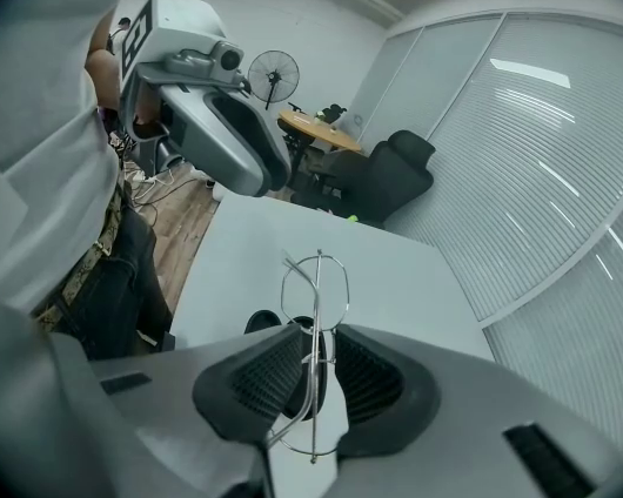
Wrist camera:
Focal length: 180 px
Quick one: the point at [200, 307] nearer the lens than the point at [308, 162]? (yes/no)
Yes
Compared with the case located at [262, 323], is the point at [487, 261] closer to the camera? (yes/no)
No
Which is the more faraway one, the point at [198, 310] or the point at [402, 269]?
point at [402, 269]
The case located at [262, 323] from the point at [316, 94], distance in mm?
3045
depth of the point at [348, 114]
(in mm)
2235
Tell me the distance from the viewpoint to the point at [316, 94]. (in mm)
2101
